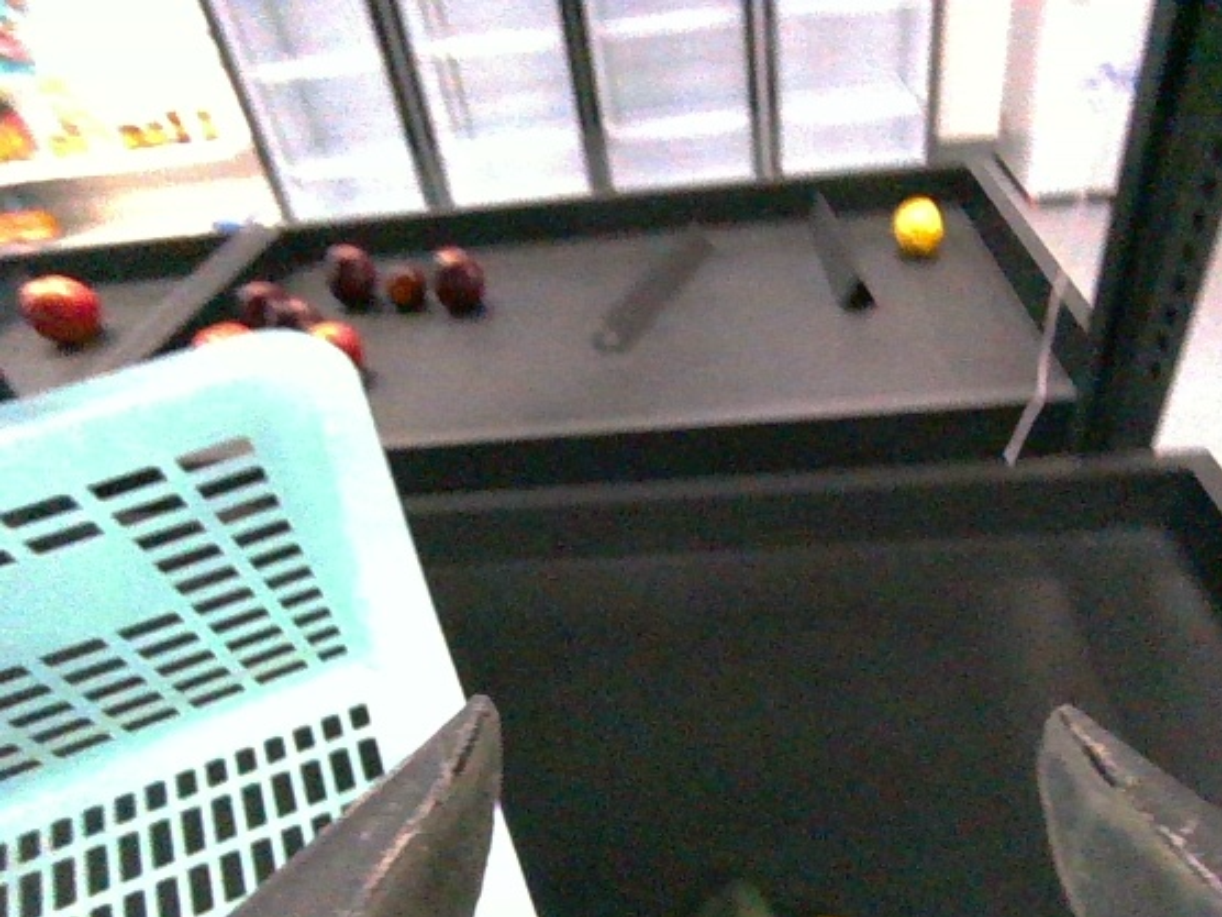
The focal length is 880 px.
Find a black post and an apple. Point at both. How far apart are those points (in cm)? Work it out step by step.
Black post: pixel (1209, 56), depth ≈ 57.6 cm
Apple: pixel (60, 306), depth ≈ 135.0 cm
Offset in the image plane ≈ 133.9 cm
Depth offset = 135.0 − 57.6 = 77.4 cm
Distance = √(offset in the image plane² + depth offset²) = √(133.9² + 77.4²) = 154.7 cm
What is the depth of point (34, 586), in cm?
31.8
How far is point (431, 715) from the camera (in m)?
0.21
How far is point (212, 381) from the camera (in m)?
0.30
